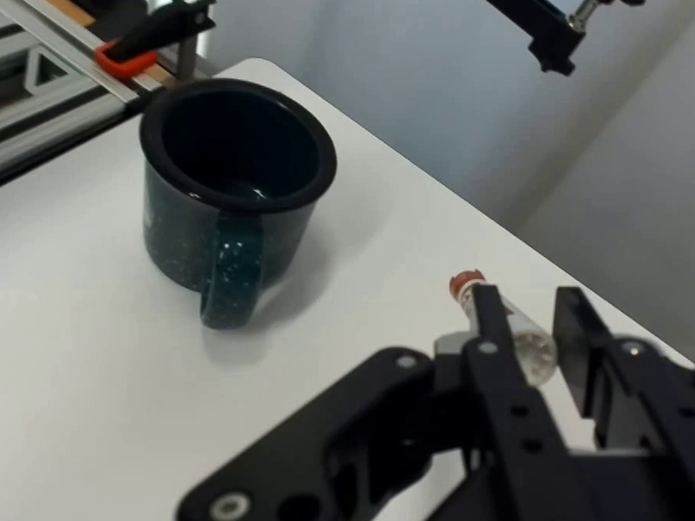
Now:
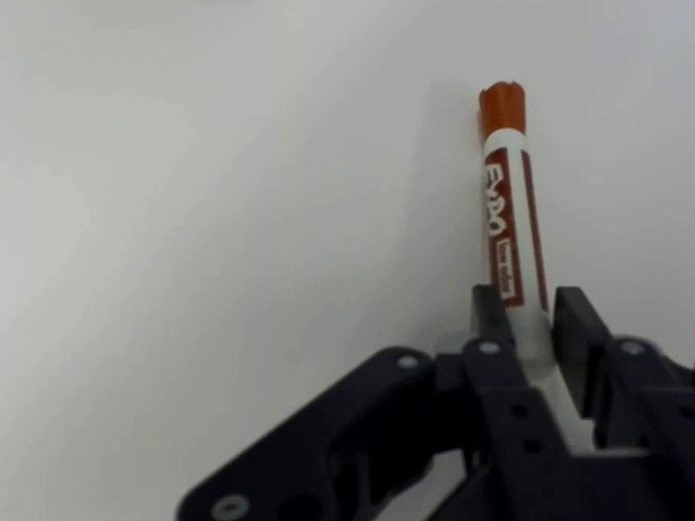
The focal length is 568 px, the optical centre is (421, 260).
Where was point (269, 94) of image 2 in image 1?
hidden
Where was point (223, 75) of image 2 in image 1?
[242, 427]
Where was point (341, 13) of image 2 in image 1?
[321, 363]
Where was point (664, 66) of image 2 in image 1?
hidden
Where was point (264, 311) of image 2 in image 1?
out of view
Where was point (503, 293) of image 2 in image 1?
moved
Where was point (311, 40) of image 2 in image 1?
[300, 389]
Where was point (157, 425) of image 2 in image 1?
out of view
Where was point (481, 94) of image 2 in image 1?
hidden
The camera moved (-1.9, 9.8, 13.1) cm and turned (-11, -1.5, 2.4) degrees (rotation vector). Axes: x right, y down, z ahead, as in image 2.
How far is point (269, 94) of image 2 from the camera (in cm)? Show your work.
Match in image 1: hidden, so can't triangulate
Depth by eye ~ 20.0 cm
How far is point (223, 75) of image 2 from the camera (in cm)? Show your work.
Match in image 1: (242, 427)
Lens distortion: small
Corrected for the turn = (242, 427) rotated by (11, 1.5, -2.4) degrees = (269, 319)
Disparity in y = 319 - 75 = 244 px
Pixels from centre = 319 - 260 = 59 px
Depth = (focal length * move down - pixels from centre * move ahead) / disparity = (568 * 9.8 - 59 * 13.1) / 244 = (5566.4 - 772.9) / 244 = 4793.5 / 244 = 19.6 cm
